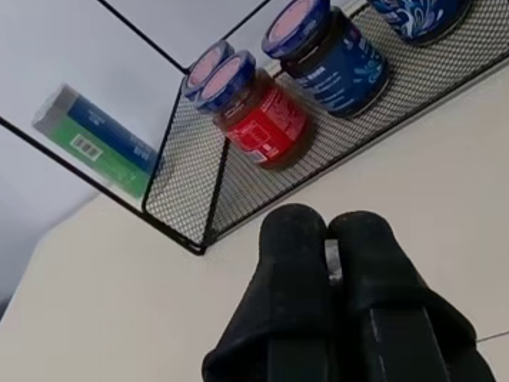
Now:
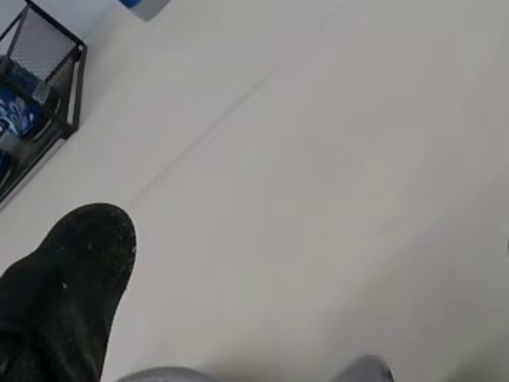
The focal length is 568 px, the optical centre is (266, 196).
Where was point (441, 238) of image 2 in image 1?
out of view
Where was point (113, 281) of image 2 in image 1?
on the gripper
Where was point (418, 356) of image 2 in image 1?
out of view
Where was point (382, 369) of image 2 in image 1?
out of view
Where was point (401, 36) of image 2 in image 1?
out of view
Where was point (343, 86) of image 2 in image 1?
out of view
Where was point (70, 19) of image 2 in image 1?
out of view
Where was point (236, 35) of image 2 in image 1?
out of view
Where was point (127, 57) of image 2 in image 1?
out of view
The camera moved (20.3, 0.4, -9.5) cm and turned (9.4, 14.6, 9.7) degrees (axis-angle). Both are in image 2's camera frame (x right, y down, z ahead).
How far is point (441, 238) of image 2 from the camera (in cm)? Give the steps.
Match in image 1: out of view, so can't triangulate
Depth by eye ≈ 14.8 cm
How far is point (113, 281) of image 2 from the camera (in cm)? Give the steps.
Match in image 1: it moves with the camera, so can't triangulate
Depth by eye ≈ 9.4 cm
